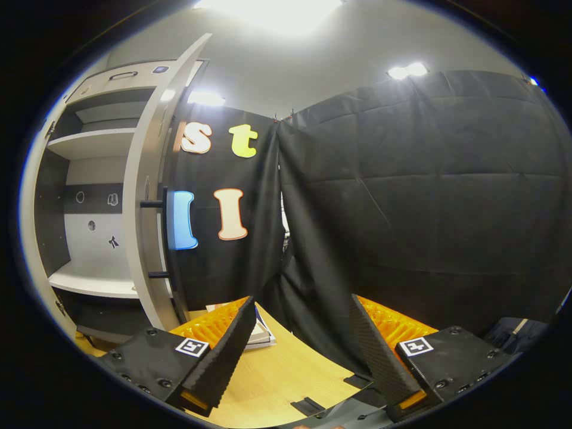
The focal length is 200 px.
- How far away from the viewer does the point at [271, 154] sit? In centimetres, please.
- 117.0 centimeters
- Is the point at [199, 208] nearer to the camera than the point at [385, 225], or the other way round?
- the point at [385, 225]
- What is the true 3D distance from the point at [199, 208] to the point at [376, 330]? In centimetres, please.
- 94.2 centimeters
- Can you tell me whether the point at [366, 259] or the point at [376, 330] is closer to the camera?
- the point at [376, 330]
